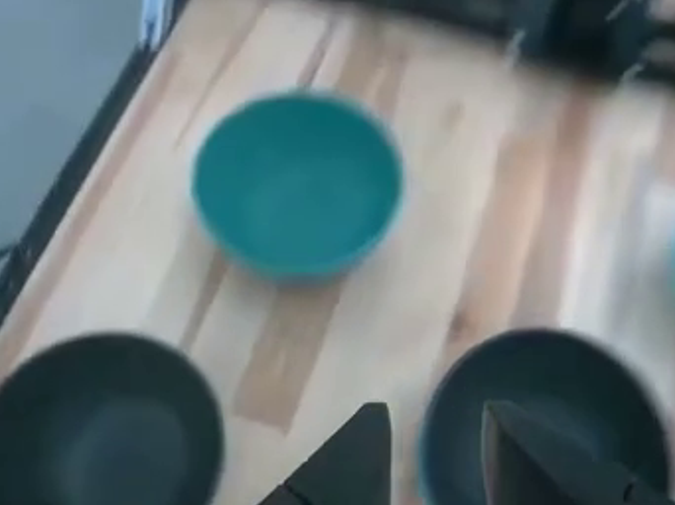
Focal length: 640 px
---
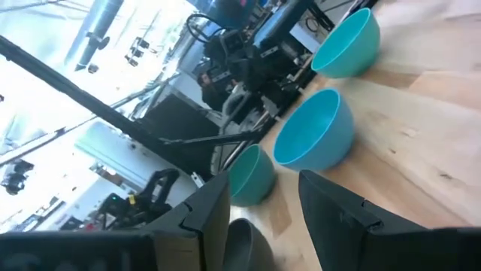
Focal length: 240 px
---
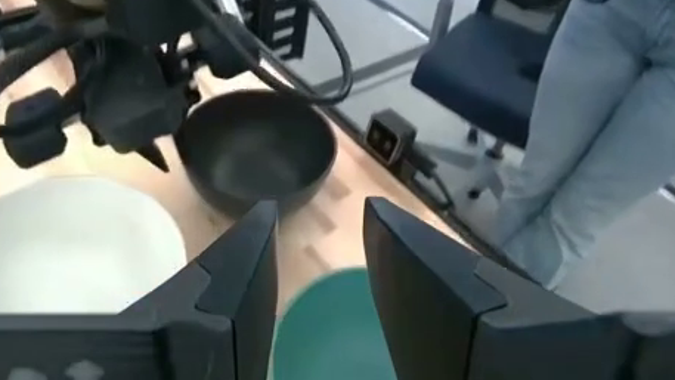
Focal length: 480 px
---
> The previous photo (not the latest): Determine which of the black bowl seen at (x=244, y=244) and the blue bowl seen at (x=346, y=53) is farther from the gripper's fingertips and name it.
The blue bowl.
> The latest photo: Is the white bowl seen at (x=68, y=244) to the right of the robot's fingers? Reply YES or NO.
NO.
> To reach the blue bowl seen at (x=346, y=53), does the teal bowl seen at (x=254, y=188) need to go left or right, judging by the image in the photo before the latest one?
Right.
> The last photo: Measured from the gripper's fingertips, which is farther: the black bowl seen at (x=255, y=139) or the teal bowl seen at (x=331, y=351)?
The black bowl.
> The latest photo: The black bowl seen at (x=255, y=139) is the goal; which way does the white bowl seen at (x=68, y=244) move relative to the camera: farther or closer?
Farther.
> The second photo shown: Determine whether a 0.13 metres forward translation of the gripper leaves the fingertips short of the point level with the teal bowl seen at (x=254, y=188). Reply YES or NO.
YES.
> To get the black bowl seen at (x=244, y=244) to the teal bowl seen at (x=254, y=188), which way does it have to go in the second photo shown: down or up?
Up.
